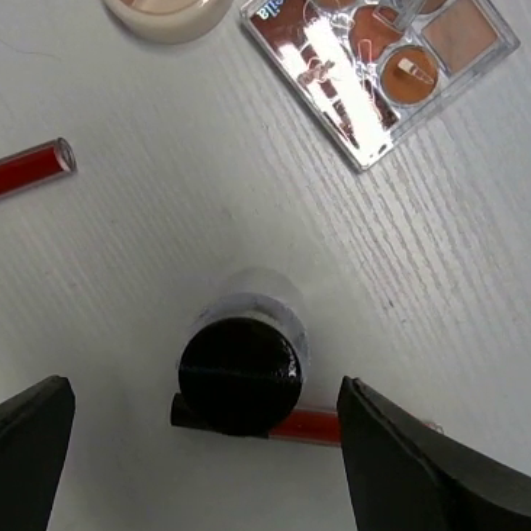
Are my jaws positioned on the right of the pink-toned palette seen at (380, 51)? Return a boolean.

False

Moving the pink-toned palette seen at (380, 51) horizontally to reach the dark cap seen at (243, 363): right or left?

Left

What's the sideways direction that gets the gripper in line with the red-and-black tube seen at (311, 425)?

Right

